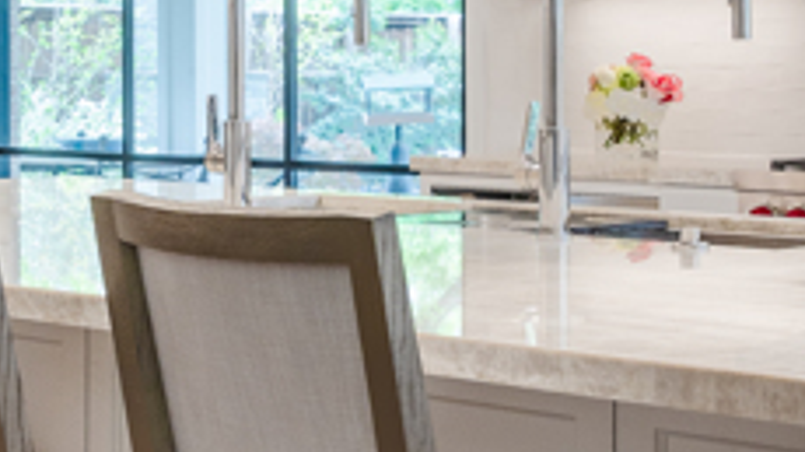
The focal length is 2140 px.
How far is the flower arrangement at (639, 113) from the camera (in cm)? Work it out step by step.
Edges: (634, 53), (634, 159)
Actual size: about 29.1 cm
Size in pixels = 159 - 53 = 106 px
Distance from the camera = focal length * actual size / size in pixels = 2140 * 29.1 / 106 = 587.5 cm
